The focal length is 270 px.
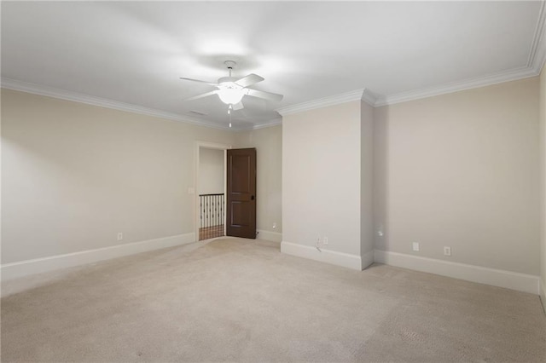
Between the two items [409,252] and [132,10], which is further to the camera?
[409,252]

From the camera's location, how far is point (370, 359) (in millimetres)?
2061

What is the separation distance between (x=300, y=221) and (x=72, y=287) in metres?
3.43

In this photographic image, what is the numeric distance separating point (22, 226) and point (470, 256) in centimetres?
626

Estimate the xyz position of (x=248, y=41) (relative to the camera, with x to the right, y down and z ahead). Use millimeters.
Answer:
(-235, -1354, 2615)

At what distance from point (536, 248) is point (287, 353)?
132 inches

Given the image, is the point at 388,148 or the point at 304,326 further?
the point at 388,148

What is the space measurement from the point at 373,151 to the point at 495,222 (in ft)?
6.23

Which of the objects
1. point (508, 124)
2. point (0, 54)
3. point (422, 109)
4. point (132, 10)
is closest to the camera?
point (132, 10)

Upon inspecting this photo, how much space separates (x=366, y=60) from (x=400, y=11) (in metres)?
0.89

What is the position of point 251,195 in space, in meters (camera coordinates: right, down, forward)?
(-0.52, 0.33, 6.43)

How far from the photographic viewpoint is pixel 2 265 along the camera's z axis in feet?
12.1

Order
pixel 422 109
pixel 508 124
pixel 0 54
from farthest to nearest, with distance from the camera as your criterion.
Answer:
pixel 422 109 → pixel 508 124 → pixel 0 54

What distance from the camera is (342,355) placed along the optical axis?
82.5 inches

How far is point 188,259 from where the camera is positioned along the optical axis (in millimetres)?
4609

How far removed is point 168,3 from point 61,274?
3.92 metres

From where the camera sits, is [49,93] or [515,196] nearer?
[515,196]

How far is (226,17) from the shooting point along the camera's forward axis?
2.23m

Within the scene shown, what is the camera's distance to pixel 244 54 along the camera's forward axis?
2.90m

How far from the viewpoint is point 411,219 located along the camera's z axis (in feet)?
13.8

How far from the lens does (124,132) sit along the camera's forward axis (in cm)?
490

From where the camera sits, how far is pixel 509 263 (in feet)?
11.3

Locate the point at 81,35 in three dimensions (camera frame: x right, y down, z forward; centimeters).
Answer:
(-178, -136, 252)
